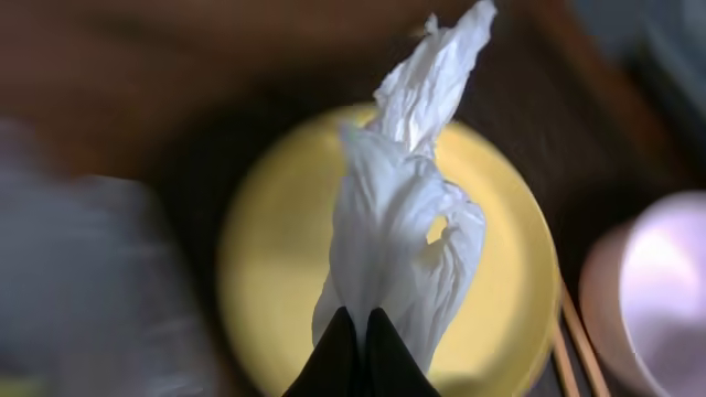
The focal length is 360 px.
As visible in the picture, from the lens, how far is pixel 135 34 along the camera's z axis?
234 millimetres

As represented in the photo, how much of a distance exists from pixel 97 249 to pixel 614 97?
1.177 feet

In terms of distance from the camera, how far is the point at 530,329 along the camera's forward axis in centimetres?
20.7

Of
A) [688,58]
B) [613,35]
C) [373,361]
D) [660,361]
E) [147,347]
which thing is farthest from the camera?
[613,35]

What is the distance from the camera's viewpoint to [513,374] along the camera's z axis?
7.80 inches

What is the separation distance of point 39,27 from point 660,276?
428 millimetres

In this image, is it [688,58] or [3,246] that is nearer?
[3,246]

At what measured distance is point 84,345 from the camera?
18.2 cm

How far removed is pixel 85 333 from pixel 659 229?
328 millimetres

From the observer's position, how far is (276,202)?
20.8 centimetres

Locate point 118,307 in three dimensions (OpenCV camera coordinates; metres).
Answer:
(-0.126, 0.057, 0.188)

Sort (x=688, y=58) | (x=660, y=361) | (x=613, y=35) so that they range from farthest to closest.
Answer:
(x=613, y=35) > (x=688, y=58) > (x=660, y=361)

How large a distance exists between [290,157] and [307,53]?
8.1 cm

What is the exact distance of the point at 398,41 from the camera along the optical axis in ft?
0.833

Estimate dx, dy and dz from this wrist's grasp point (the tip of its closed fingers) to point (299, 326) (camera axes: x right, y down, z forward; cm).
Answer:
(-3.0, 3.7, 10.3)

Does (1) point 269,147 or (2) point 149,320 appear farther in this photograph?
(1) point 269,147

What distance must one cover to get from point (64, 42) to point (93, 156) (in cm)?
8.4

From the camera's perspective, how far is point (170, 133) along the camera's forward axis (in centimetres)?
21.8

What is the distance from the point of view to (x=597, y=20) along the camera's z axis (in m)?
0.273

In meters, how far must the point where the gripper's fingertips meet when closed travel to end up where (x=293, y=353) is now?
0.116

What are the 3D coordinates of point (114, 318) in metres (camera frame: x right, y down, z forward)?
(-0.127, 0.063, 0.187)

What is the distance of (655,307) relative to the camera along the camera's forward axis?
8.80 inches

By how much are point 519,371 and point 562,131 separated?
0.535 ft

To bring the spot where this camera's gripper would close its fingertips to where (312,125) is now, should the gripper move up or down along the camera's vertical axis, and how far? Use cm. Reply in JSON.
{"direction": "up", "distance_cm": 7.8}

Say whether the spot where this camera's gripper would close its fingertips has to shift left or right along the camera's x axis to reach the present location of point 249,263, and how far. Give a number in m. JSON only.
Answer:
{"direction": "left", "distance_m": 0.057}

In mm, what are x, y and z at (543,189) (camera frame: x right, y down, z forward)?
(126, -7, 239)
